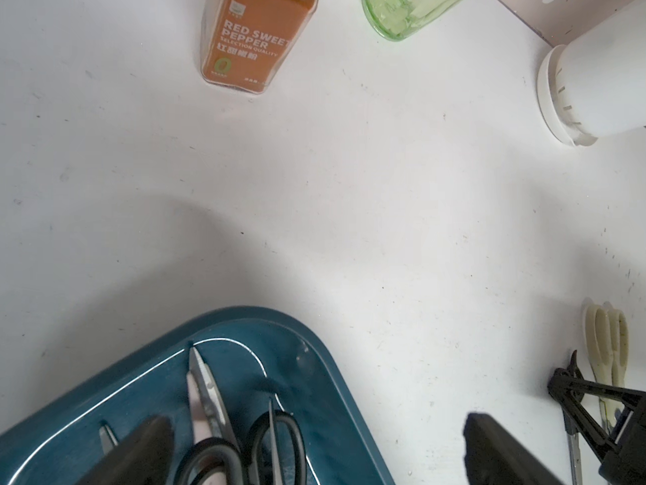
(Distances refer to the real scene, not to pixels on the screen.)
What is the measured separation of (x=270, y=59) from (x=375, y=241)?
140 mm

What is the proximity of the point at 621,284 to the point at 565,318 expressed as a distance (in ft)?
0.481

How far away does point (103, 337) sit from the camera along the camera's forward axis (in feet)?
0.568

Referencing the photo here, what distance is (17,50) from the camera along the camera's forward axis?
17.0 centimetres

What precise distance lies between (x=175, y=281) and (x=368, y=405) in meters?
0.154

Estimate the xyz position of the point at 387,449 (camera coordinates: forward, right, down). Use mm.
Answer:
(246, 47, 139)

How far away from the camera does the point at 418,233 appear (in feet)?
0.935

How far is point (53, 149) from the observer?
172 millimetres

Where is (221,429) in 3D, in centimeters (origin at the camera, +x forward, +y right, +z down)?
(18.5, -5.6, 9.6)

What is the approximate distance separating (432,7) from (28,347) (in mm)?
324

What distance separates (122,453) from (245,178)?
165 mm

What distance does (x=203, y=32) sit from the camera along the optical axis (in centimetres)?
20.8

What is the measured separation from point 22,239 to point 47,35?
0.103m

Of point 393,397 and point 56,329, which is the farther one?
point 393,397

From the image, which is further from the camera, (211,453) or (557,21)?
(557,21)

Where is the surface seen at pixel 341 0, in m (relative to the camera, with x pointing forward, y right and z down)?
(0.276, 0.015, -0.188)

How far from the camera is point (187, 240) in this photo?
19.8cm

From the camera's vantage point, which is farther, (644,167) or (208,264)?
(644,167)

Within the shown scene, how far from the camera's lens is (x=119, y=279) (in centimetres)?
17.9

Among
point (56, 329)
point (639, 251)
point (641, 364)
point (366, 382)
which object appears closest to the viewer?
point (56, 329)

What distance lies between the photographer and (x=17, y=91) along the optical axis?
6.60 inches

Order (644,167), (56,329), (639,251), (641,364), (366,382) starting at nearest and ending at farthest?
(56,329) < (366,382) < (641,364) < (639,251) < (644,167)

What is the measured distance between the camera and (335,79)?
0.863 ft
